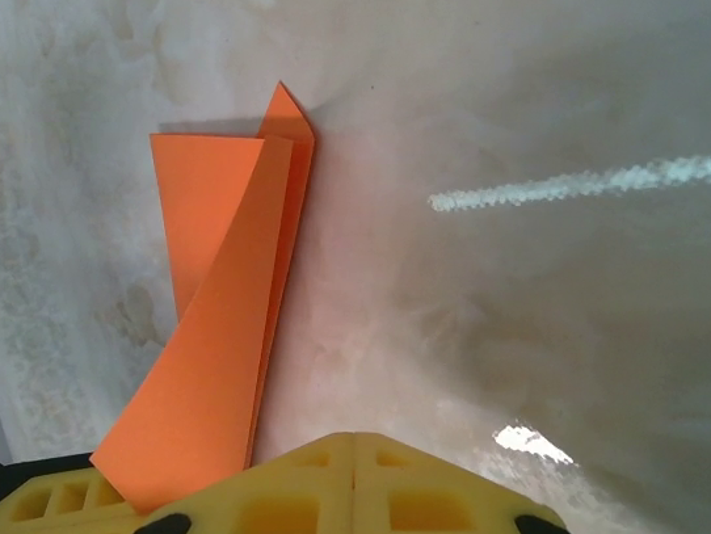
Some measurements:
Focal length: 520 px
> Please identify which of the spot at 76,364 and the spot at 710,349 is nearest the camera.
spot at 710,349
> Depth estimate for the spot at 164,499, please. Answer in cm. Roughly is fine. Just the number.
14
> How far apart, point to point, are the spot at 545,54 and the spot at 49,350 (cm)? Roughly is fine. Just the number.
35
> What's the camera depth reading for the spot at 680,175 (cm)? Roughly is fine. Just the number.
7
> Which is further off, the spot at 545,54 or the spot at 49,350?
spot at 49,350
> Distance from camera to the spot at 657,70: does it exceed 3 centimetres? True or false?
True.
